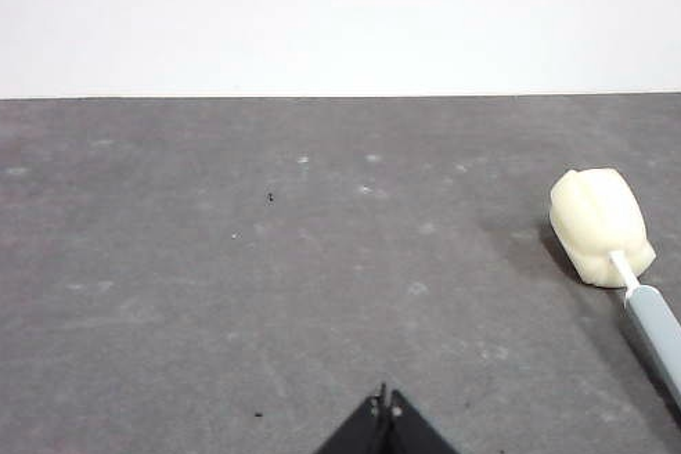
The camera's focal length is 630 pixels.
Measure the gap from the fingertips to the cup brush located at 673,359. Report lengths in inches. Return JSON.

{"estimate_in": 9}

